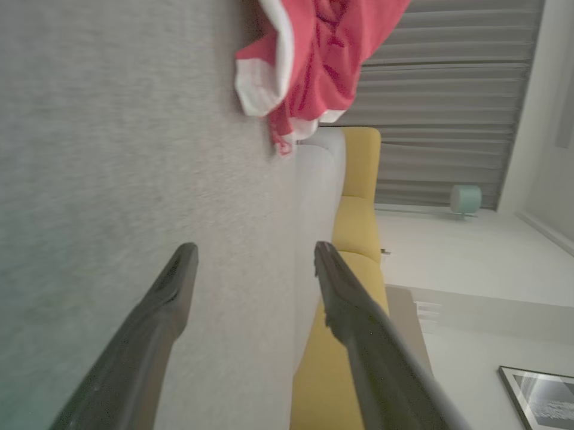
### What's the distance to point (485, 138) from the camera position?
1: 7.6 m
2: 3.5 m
2

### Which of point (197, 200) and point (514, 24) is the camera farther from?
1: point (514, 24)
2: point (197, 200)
1

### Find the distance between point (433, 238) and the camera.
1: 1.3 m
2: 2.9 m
2

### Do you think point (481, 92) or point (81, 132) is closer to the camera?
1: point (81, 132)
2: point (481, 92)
1

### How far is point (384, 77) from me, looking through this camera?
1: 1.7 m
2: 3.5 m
2

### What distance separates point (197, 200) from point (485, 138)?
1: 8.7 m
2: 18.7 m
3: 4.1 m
3

